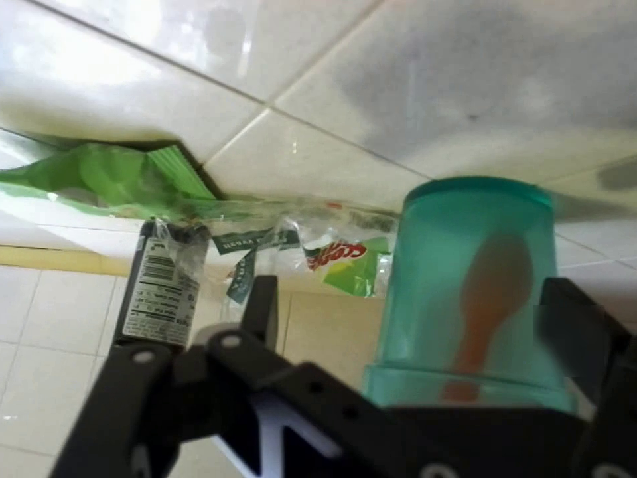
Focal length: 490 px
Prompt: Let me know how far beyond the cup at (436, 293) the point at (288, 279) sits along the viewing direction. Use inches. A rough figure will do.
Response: by 11 in

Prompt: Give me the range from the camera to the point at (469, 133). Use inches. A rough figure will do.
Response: Maybe 7 in.

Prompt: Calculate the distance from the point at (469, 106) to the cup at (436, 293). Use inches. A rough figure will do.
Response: 3 in or so.

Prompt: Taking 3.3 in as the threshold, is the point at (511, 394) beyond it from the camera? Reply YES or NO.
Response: YES

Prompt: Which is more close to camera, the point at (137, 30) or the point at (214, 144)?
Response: The nearer one is the point at (137, 30).

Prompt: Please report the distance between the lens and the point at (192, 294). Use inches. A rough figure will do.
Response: It's 12 in away.

